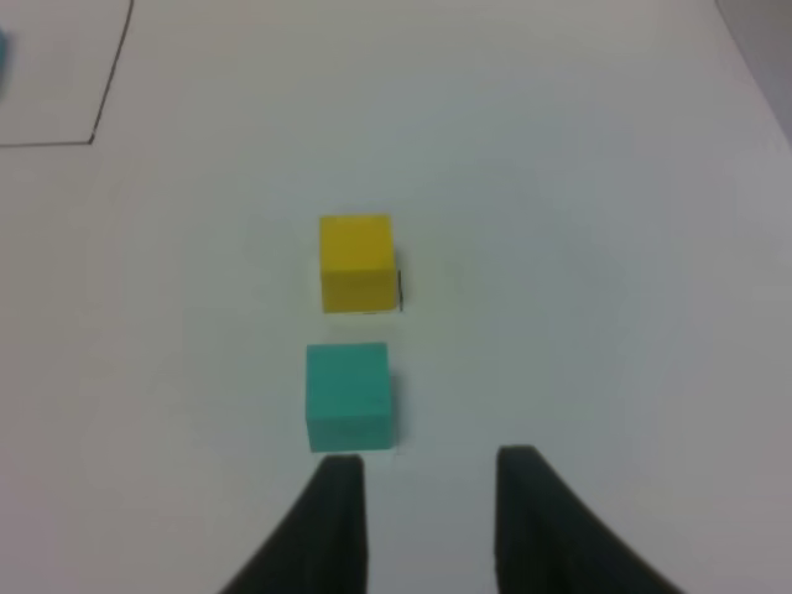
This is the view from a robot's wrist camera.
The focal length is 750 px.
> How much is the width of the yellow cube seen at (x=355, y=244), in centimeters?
4.0 centimeters
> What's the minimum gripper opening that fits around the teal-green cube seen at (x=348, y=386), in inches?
1.6 inches
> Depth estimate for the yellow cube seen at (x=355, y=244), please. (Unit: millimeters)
412 millimeters
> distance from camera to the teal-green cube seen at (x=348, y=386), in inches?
14.1 inches
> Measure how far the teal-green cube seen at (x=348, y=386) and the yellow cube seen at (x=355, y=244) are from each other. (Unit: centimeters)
8.9 centimeters
